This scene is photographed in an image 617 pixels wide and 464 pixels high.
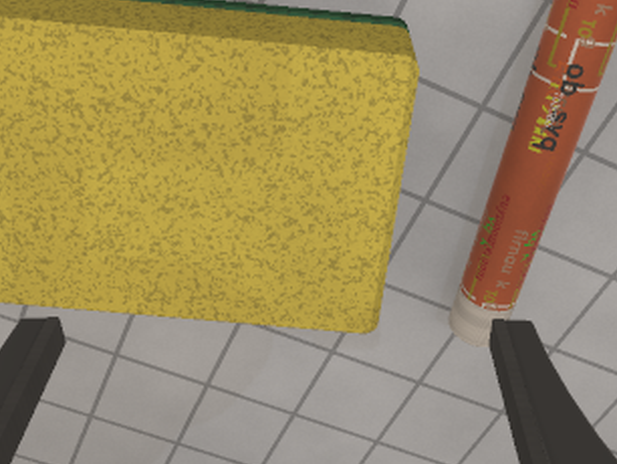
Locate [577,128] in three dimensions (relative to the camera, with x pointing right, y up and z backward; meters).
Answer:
(0.060, 0.023, -0.149)

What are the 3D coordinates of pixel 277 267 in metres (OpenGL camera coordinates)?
(-0.007, -0.008, -0.156)

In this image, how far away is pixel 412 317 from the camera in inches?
7.87

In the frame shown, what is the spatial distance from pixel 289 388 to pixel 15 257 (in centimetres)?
9.5

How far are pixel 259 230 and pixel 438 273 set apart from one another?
6.2 cm

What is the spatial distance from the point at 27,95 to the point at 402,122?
0.074 m

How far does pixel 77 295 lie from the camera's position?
16.3 cm

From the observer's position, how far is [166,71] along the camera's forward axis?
0.429 ft

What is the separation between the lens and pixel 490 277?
17.2 cm

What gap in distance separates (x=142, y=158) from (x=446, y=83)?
0.237 ft

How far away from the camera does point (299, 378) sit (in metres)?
0.215

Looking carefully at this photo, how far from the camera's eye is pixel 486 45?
0.153 metres

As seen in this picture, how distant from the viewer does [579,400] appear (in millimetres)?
215

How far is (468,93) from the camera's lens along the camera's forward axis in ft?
0.526
